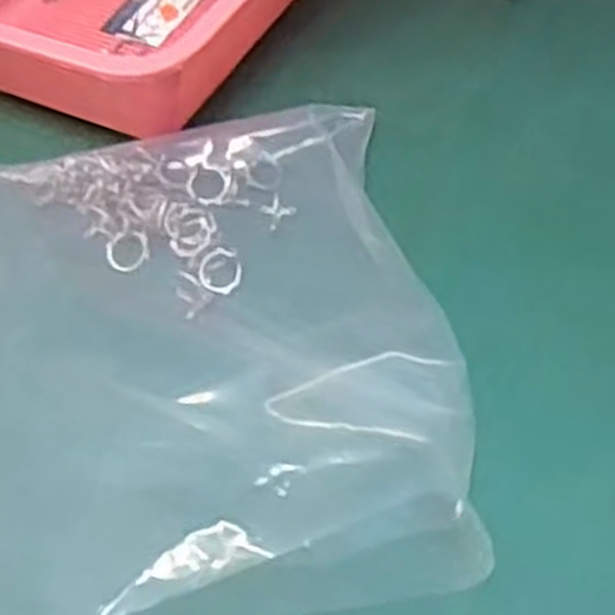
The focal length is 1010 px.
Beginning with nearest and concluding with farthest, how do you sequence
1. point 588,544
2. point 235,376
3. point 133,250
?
point 588,544 → point 235,376 → point 133,250

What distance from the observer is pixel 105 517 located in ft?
1.277

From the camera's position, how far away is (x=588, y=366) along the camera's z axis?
463 mm

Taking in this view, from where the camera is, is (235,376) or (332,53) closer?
(235,376)

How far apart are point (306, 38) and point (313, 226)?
0.166 meters

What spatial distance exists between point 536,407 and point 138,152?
24.9 cm

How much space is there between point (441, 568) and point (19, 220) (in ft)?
0.927

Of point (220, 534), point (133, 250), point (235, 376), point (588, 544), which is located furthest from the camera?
point (133, 250)

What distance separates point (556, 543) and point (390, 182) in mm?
215

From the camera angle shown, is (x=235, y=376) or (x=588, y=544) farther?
(x=235, y=376)

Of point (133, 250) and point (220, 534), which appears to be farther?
point (133, 250)

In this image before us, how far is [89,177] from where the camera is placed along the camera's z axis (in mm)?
526

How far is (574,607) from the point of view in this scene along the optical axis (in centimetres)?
39.3

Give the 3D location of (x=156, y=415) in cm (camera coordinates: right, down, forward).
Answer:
(-6.5, 4.7, 43.6)

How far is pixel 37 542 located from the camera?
377 millimetres

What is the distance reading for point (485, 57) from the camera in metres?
0.612

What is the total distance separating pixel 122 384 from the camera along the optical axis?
1.472 ft

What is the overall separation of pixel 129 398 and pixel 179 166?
6.10 inches

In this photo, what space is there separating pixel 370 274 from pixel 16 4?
327 mm

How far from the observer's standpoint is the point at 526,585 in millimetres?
398

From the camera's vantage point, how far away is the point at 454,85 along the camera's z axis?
59.8 cm

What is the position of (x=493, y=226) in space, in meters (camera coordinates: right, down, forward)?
(0.095, -0.042, 0.515)

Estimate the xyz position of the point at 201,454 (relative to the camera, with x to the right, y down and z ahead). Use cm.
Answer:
(-4.4, 6.1, 42.0)
